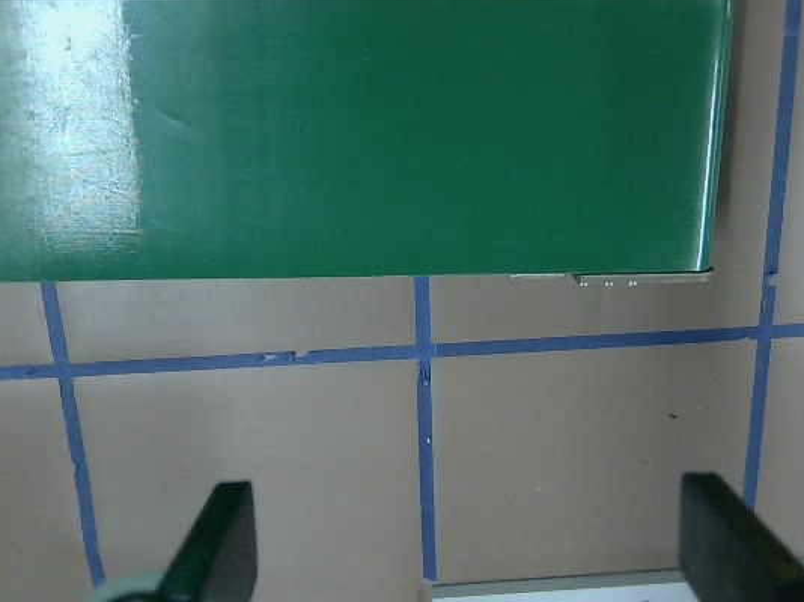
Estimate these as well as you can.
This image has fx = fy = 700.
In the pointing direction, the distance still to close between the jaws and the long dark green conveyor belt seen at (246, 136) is 22.4 cm.
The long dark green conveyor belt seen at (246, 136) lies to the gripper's left.
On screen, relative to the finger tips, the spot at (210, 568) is lower.
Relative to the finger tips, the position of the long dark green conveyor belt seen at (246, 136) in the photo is higher.
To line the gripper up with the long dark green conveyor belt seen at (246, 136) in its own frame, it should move 10.0 cm to the left and 8.9 cm up.
